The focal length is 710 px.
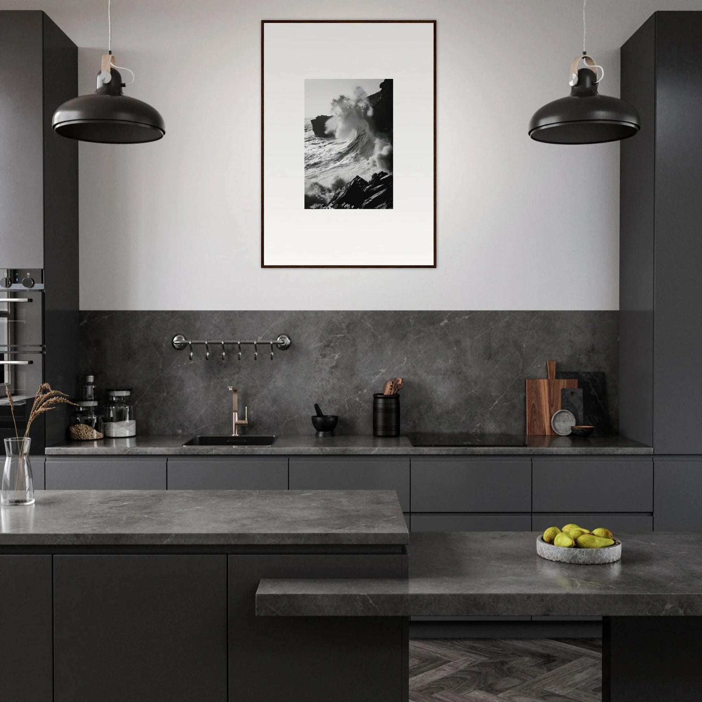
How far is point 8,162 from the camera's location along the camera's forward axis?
12.9 ft

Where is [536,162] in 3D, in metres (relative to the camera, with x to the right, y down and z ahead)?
(1.18, -1.20, 4.55)

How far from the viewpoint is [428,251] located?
4562 mm

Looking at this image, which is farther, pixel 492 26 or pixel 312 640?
pixel 492 26

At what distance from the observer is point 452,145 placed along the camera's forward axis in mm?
4566

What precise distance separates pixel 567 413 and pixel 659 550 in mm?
2262

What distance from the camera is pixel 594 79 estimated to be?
2.48m

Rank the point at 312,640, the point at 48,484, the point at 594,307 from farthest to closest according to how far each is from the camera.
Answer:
1. the point at 594,307
2. the point at 48,484
3. the point at 312,640

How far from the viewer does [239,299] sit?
4582mm

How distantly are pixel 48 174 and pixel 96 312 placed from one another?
93 cm

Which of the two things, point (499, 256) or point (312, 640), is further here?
point (499, 256)

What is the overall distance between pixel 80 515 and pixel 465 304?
292 cm

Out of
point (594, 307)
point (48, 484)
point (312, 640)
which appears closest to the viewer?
point (312, 640)

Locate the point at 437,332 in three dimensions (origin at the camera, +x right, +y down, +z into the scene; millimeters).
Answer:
(551, -119, 4574)

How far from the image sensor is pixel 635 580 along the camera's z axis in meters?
1.99

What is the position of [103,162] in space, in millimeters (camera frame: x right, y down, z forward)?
(-1581, -1205, 4562)

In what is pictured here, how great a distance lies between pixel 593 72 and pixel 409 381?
7.95 ft

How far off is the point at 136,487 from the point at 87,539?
6.16ft

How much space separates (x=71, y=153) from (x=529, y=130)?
10.1 ft

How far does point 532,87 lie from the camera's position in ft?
14.9

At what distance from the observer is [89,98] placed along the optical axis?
7.84 ft

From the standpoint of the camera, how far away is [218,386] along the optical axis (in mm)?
4582
